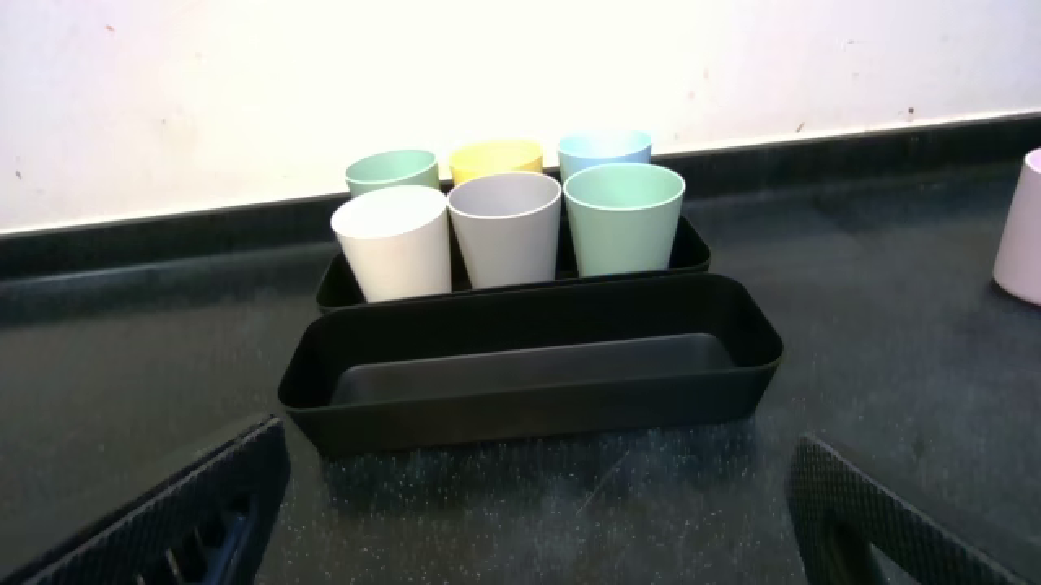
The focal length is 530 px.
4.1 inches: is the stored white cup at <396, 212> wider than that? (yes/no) no
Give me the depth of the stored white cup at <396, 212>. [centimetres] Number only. 35.7
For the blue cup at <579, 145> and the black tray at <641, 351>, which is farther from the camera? blue cup
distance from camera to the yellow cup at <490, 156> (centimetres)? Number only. 41.1
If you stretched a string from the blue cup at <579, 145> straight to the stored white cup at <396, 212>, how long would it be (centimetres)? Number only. 15.7
